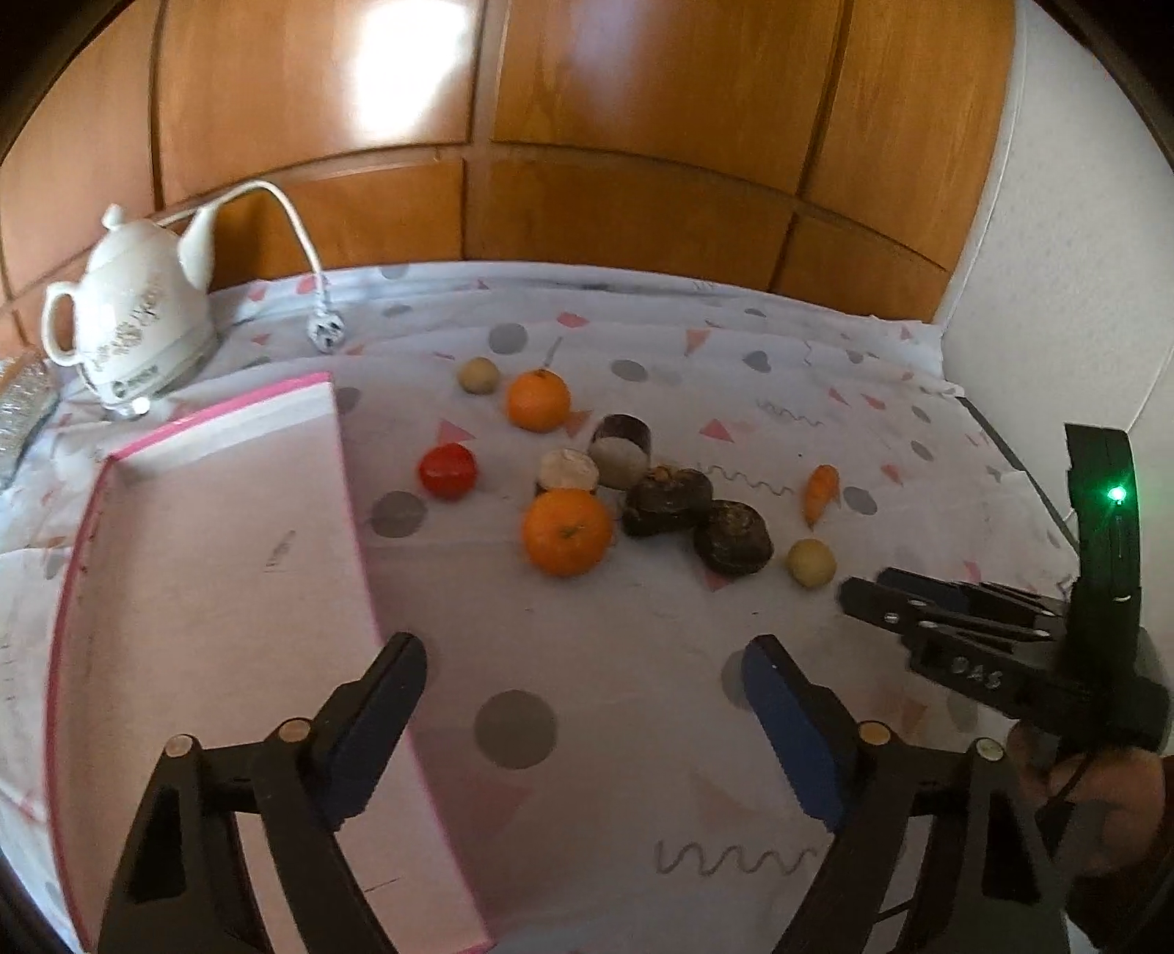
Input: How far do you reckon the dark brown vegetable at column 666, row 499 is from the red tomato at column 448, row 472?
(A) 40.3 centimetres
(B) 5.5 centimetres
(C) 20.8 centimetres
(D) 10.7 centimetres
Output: (D) 10.7 centimetres
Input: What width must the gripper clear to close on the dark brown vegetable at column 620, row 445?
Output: 3.3 centimetres
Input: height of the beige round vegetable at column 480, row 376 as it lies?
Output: 1.9 centimetres
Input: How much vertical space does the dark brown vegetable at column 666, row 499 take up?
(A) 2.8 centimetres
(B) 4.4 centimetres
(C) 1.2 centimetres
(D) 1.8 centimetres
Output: (A) 2.8 centimetres
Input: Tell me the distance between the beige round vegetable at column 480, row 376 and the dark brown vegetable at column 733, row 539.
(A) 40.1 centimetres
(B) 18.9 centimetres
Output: (B) 18.9 centimetres
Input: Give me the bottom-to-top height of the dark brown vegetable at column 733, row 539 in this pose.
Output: 1.9 centimetres
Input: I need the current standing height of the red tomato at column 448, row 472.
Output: 2.0 centimetres
